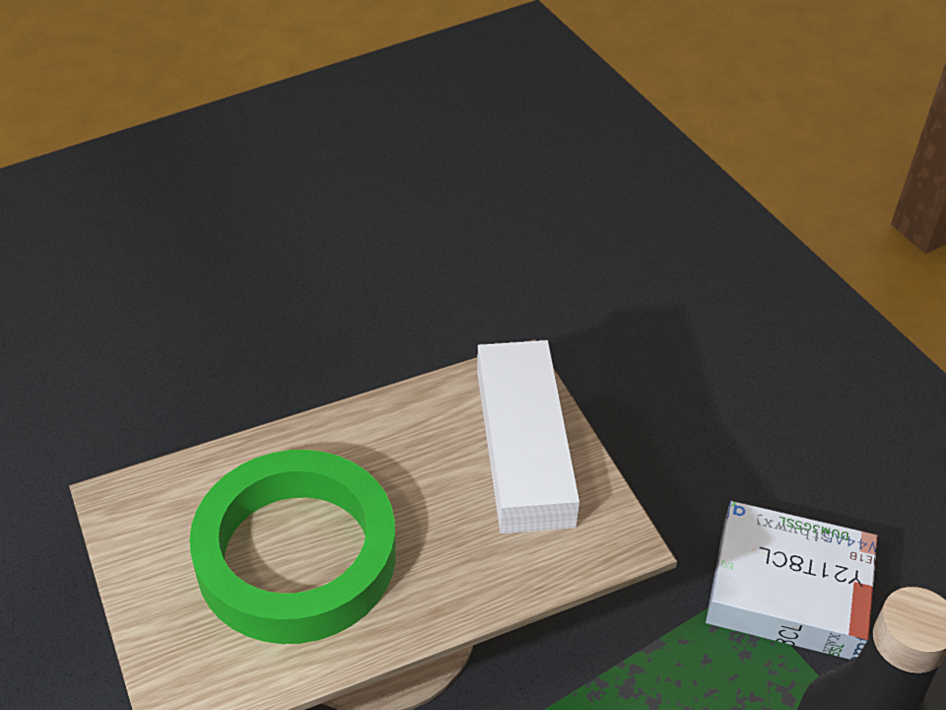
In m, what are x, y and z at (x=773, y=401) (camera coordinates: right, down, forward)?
(0.210, 0.033, 0.906)

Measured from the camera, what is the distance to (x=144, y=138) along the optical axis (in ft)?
3.580

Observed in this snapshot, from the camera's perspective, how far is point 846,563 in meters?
0.784

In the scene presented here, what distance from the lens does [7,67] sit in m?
2.738

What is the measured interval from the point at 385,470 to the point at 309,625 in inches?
4.48

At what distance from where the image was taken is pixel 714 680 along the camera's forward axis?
759 mm

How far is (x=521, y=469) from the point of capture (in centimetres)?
69.8

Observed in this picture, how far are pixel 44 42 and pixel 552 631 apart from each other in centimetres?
239.6

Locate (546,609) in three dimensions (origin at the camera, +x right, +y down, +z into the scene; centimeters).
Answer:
(3.8, 13.1, 66.8)

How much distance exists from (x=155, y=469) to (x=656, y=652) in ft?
1.024

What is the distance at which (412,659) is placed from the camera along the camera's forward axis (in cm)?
64.7

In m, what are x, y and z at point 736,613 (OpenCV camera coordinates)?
(0.156, 0.154, 0.768)

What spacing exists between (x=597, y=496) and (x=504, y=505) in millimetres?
63

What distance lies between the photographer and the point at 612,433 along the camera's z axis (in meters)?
0.884

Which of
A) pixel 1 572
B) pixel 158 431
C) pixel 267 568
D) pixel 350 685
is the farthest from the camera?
pixel 158 431

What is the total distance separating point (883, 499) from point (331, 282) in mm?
425

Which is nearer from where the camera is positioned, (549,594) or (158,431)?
(549,594)

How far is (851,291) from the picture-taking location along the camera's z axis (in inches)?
38.64

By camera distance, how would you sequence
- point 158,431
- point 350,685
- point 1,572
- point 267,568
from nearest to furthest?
point 350,685 → point 267,568 → point 1,572 → point 158,431

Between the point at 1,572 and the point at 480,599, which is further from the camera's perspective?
the point at 1,572

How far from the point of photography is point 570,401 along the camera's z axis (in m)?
0.762

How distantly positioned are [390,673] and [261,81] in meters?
2.237
